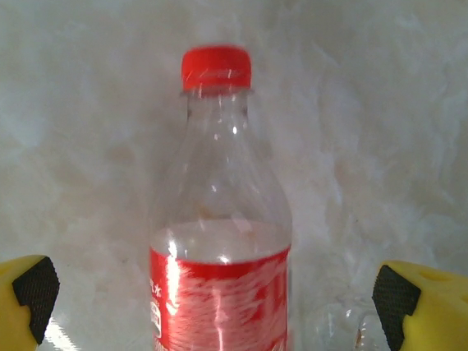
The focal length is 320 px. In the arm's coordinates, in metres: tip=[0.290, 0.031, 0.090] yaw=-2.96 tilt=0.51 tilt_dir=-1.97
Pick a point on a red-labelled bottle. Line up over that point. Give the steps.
Red-labelled bottle: pixel (219, 244)
Going straight down, the gripper lands at: (189, 241)
Error right in the picture: about 0.011 m
Error up in the picture: about -0.001 m
Picture right, in the arm's axes = (cos(yaw), sin(yaw)) = (cos(-2.96), sin(-2.96)) = (-0.984, -0.181)
Picture up, in the arm's axes = (-sin(yaw), cos(yaw)) = (0.181, -0.984)
Move = error right * picture right + error up * picture up = 0.011 * (-0.984, -0.181) + (-0.001) * (0.181, -0.984) = (-0.011, -0.001) m
Goal = tip + move = (0.290, 0.031) + (-0.011, -0.001) = (0.279, 0.030) m
Distance to move = sqrt((-0.011)^2 + (-0.001)^2) = 0.011 m
Lined up already (within 0.02 m)? 0.011 < 0.02, so yes
